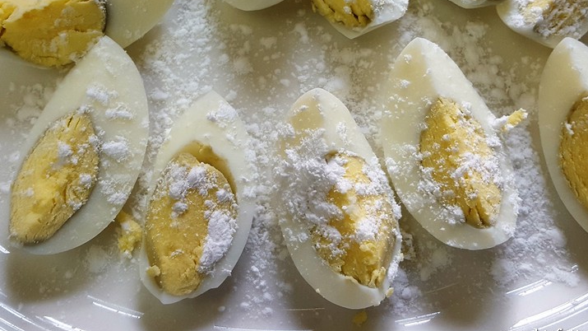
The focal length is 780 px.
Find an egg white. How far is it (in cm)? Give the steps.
Position in the image: (289, 175)
Edge pixels: (311, 90), (339, 304)
Size in pixels = √((339 - 311)² + (304 - 90)²) = 216 px
Actual size ≈ 5.2 cm
Depth = focal length · actual size / size in pixels = 780 · 5.2 / 216 = 18.8 cm
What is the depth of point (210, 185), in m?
0.186
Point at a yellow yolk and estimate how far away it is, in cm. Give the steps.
Position in the image: (184, 221)
Edge pixels: (168, 292), (197, 160)
Size in pixels = √((197 - 168)² + (292 - 160)²) = 135 px
Actual size ≈ 3.2 cm
Depth = focal length · actual size / size in pixels = 780 · 3.2 / 135 = 18.5 cm
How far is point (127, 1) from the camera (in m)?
0.197
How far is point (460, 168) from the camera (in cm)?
18.6
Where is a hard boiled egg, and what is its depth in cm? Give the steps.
Position in the image: (336, 204)
Edge pixels: (307, 92), (363, 306)
Size in pixels = √((363 - 307)² + (306 - 92)²) = 221 px
Actual size ≈ 5.2 cm
Depth = focal length · actual size / size in pixels = 780 · 5.2 / 221 = 18.4 cm
